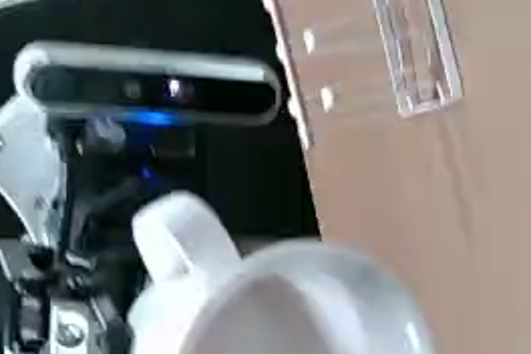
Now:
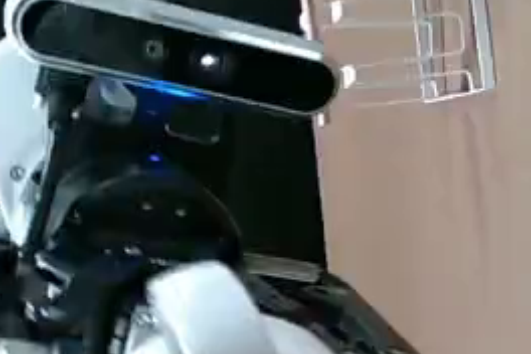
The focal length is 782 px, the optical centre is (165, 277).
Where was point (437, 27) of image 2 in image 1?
[405, 46]
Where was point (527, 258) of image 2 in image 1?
[511, 251]
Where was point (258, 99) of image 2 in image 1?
moved
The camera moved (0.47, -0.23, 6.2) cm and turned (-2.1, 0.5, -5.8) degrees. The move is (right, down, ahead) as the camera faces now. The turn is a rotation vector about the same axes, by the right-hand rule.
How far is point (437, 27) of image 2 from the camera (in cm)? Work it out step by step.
Same point in image 1: (405, 46)
Lens distortion: small
Corrected for the turn = (405, 46) rotated by (2.1, -0.5, 5.8) degrees = (424, 41)
Parallax in y = 41 - 27 = 14 px
Pixels from centre = 41 - 277 = -236 px
Depth = (focal length × move down - pixels from centre × move ahead) / parallax = (782 × (-0.23) - (-236) × 6.2) / 14 = (-179.86 - (-1463.2)) / 14 = 1283.34 / 14 = 91.7 cm
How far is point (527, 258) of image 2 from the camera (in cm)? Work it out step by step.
Same point in image 1: (511, 251)
Lens distortion: small
Corrected for the turn = (511, 251) rotated by (2.1, -0.5, 5.8) degrees = (506, 257)
Parallax in x = 506 - 527 = -21 px
Pixels from centre = 506 - 165 = 341 px
Depth = (focal length × move right - pixels from centre × move ahead) / parallax = (782 × 0.47 - 341 × 6.2) / (-21) = (367.54 - 2114.2) / (-21) = -1746.66 / (-21) = 83.2 cm
